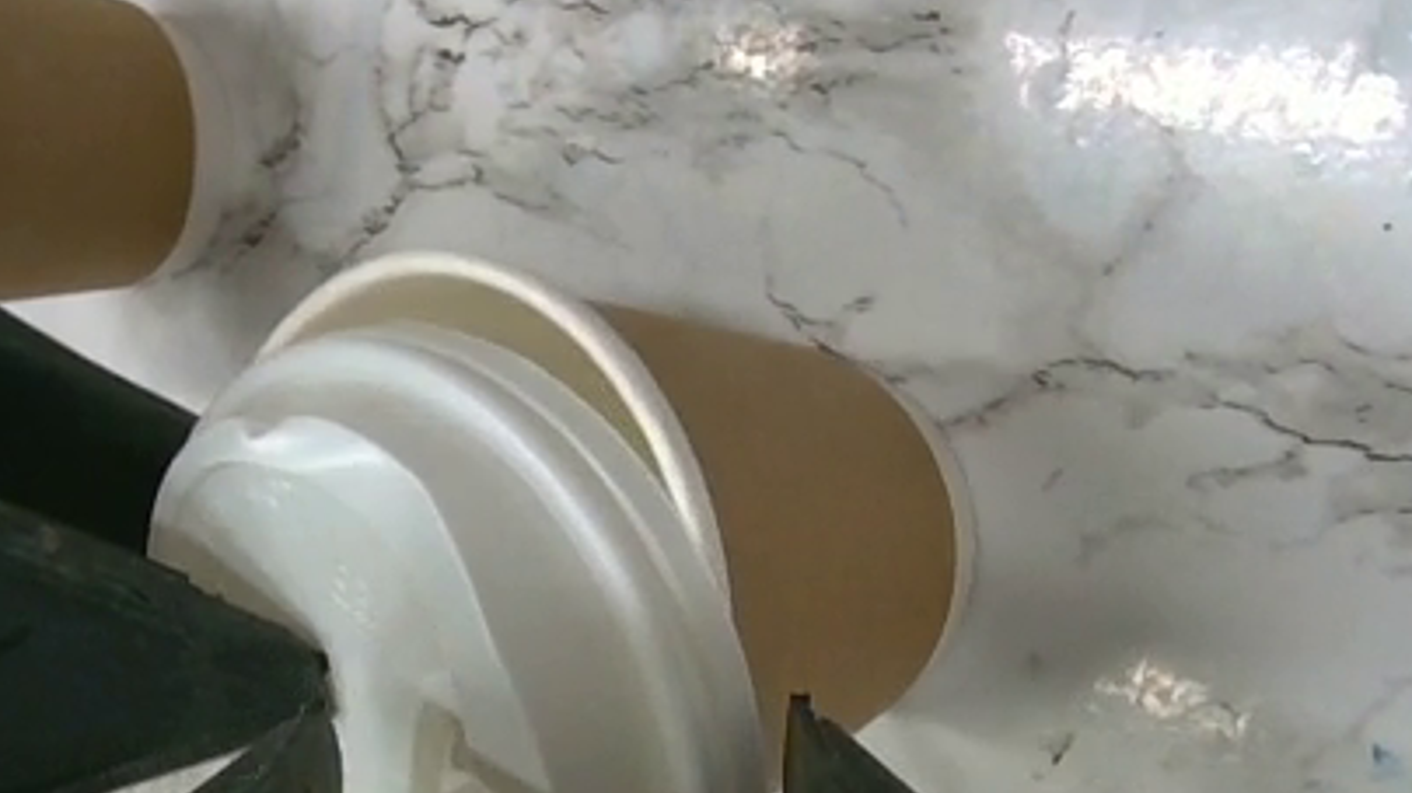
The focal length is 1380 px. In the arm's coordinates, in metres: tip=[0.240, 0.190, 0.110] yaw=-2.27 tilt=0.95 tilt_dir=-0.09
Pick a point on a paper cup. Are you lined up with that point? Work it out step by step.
Paper cup: at (819, 494)
Where the gripper would land, going straight down: (557, 744)
Gap right in the image ≈ 0.003 m
Gap up in the image ≈ 0.024 m
Image right, in the arm's axes = (cos(yaw), sin(yaw)) = (cos(-2.27), sin(-2.27)) = (-0.644, -0.765)
Image up, in the arm's axes = (-sin(yaw), cos(yaw)) = (0.765, -0.644)
Move = gap right × image right + gap up × image up = 0.003 × (-0.644, -0.765) + 0.024 × (0.765, -0.644) = (0.016, -0.018) m
Goal = tip + move = (0.240, 0.190) + (0.016, -0.018) = (0.256, 0.172) m
Distance to move = √(0.016² + (-0.018)²) = 0.024 m
Lined up (within 0.02 m)? 0.024 ≥ 0.02, so no
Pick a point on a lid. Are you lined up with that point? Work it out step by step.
Lid: at (389, 487)
Where the gripper would land, going straight down: (557, 744)
Gap right in the image ≈ -0.011 m
Gap up in the image ≈ 0.029 m
Image right, in the arm's axes = (cos(yaw), sin(yaw)) = (cos(-2.27), sin(-2.27)) = (-0.644, -0.765)
Image up, in the arm's axes = (-sin(yaw), cos(yaw)) = (0.765, -0.644)
Move = gap right × image right + gap up × image up = -0.011 × (-0.644, -0.765) + 0.029 × (0.765, -0.644) = (0.029, -0.010) m
Goal = tip + move = (0.240, 0.190) + (0.029, -0.010) = (0.269, 0.180) m
Distance to move = √(0.029² + (-0.010)²) = 0.031 m
Lined up (within 0.02 m)? 0.031 ≥ 0.02, so no
